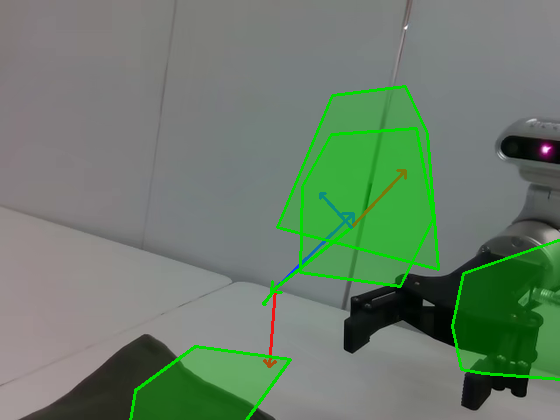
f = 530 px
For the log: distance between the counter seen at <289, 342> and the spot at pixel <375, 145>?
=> About 12.7 inches
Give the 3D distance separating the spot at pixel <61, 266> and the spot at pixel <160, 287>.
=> About 6.0 inches
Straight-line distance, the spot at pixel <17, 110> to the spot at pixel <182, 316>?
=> About 23.9 inches
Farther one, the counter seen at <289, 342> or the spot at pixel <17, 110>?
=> The spot at pixel <17, 110>
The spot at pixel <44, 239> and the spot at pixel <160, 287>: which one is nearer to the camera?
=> The spot at pixel <160, 287>
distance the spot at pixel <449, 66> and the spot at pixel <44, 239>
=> About 27.5 inches
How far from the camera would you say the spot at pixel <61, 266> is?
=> About 31.2 inches
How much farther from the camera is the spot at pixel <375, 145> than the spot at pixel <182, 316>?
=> About 4.4 inches
